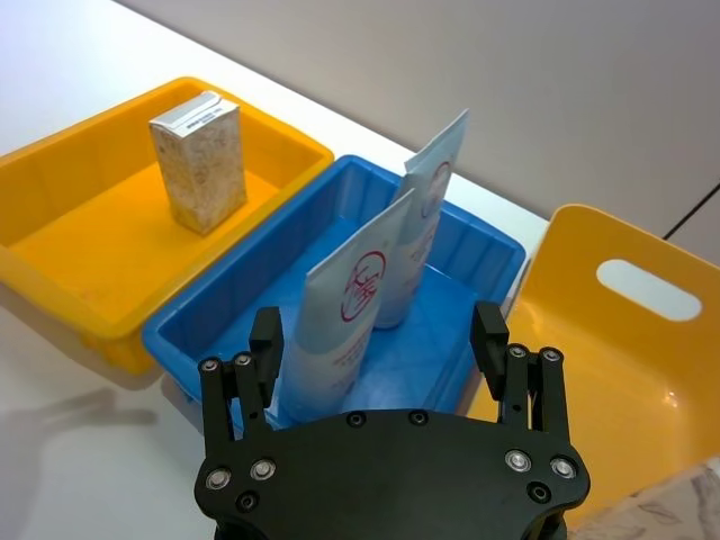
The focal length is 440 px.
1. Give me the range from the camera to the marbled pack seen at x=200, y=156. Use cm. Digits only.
33.7
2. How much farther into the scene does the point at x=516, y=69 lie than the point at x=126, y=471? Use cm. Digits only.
14.0
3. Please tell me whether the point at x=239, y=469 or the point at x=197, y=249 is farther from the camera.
point at x=197, y=249
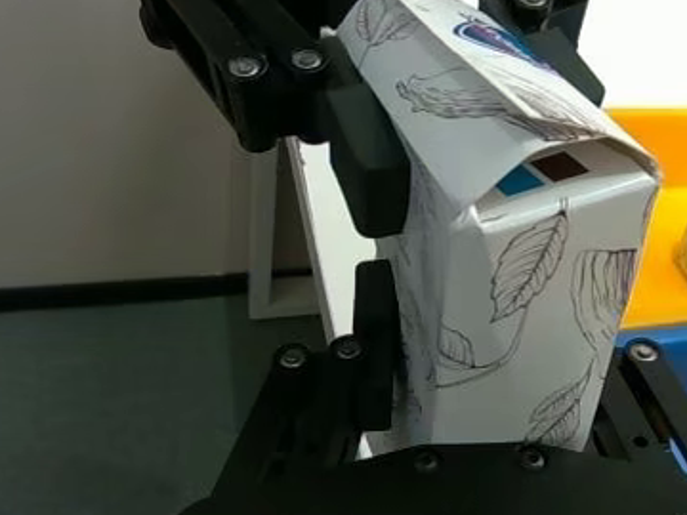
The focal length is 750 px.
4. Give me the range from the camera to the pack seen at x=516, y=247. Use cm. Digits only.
9.0
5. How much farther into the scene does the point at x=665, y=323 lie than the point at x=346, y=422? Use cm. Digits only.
22.6
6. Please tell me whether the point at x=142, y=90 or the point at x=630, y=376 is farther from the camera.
point at x=142, y=90
